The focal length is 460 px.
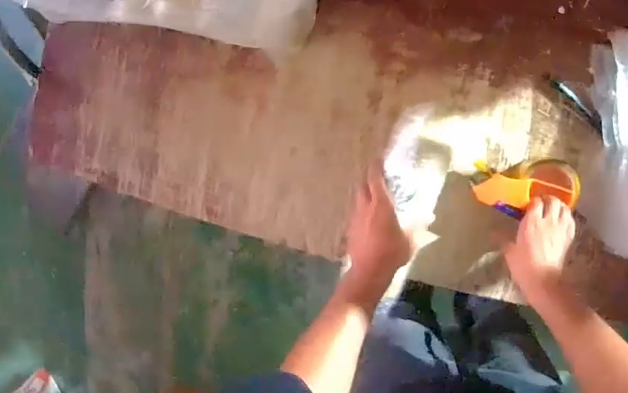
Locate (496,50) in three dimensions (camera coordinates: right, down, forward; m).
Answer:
(0.264, -0.219, 0.624)

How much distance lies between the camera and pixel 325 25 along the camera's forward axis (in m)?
0.670

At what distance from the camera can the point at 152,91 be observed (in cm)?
76.1

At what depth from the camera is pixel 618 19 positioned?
0.557 metres

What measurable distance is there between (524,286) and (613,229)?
0.708ft

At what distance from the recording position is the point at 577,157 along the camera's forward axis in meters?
0.620

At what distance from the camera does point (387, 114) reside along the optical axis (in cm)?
67.5

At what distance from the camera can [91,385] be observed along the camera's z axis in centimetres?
195.9

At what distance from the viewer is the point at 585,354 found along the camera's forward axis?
423mm

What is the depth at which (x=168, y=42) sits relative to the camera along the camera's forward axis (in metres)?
0.737

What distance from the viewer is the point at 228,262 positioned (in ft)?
5.369

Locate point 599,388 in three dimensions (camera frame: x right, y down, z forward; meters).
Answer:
(0.285, 0.207, 0.386)

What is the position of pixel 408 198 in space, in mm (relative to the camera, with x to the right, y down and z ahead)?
(122, 3, 596)

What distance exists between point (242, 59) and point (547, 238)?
52.0 cm
